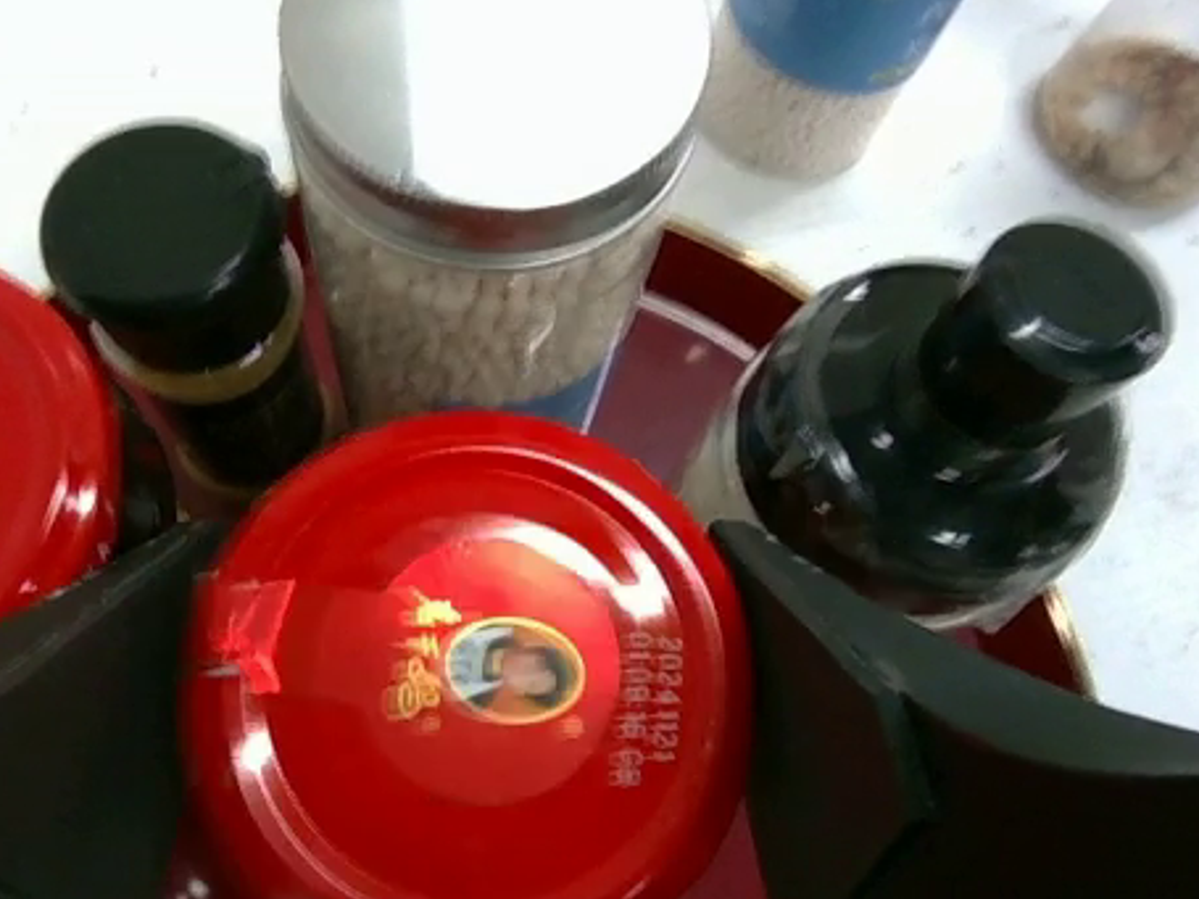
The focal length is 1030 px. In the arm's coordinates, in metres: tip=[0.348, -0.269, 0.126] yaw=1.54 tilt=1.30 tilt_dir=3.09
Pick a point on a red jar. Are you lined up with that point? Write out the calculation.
Red jar: at (462, 684)
Spot straight below the gripper: (462, 545)
Offset right in the image ≈ -0.001 m
Offset up in the image ≈ -0.025 m
Image right, in the arm's axes = (cos(yaw), sin(yaw)) = (cos(1.54), sin(1.54)) = (0.031, 1.000)
Image up, in the arm's axes = (-sin(yaw), cos(yaw)) = (-1.000, 0.031)
Move = offset right × image right + offset up × image up = -0.001 × (0.031, 1.000) + (-0.025) × (-1.000, 0.031) = (0.025, -0.002) m
Target = tip + move = (0.348, -0.269) + (0.025, -0.002) = (0.373, -0.271) m
Distance to move = √(0.025² + (-0.002)²) = 0.025 m
Lined up (within 0.02 m)? 0.025 ≥ 0.02, so no
